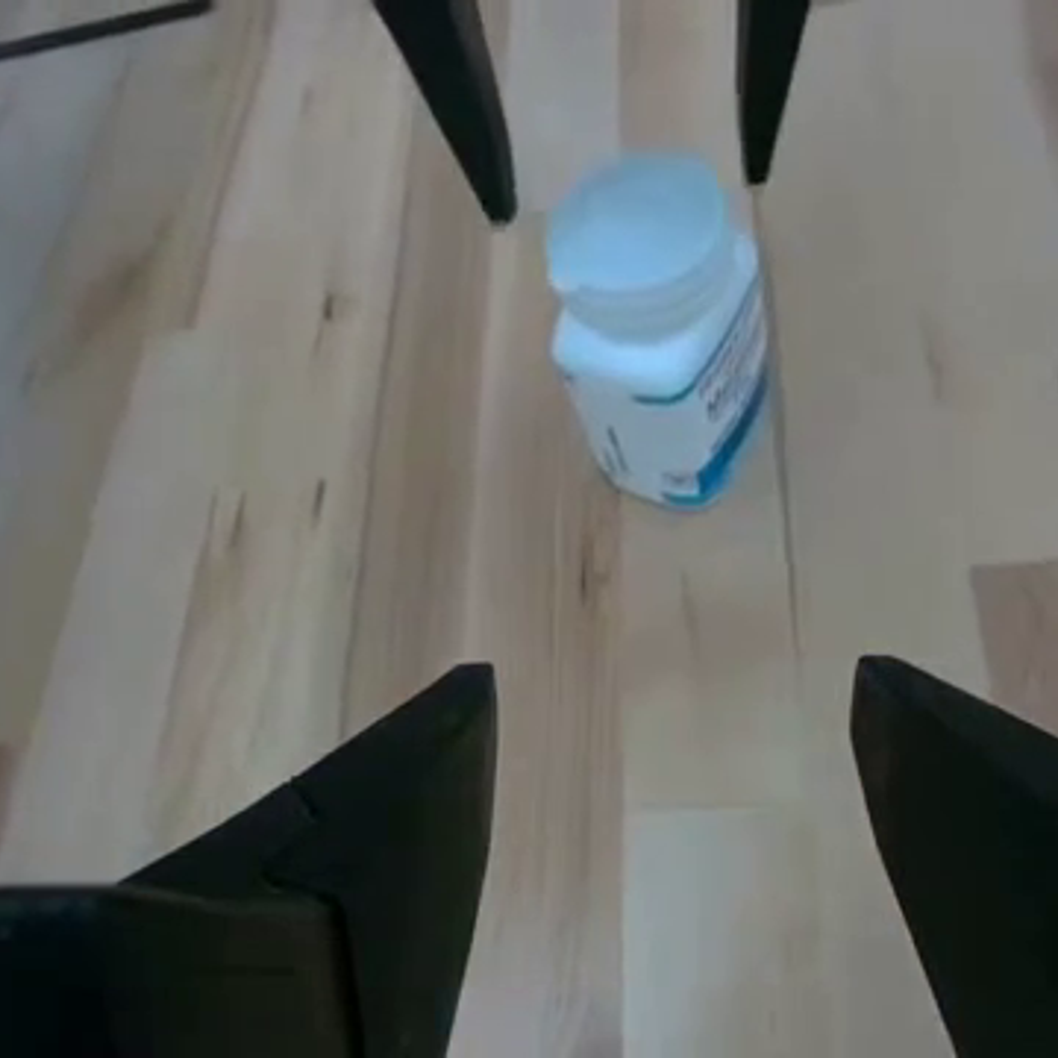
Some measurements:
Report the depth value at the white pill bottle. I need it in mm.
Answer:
It's 206 millimetres away.
